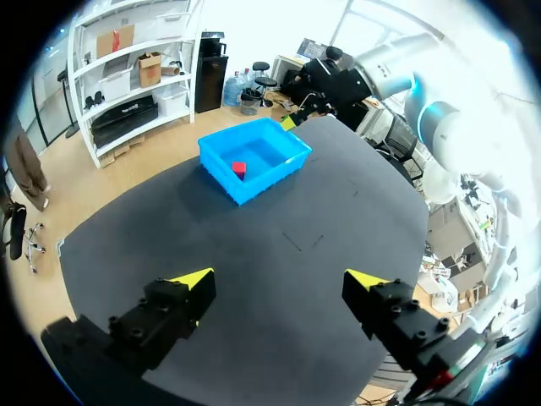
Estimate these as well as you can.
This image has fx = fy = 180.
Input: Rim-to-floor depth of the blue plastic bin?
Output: 0.07 m.
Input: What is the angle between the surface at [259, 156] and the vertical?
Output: 88°.
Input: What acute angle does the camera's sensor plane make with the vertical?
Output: 52°.
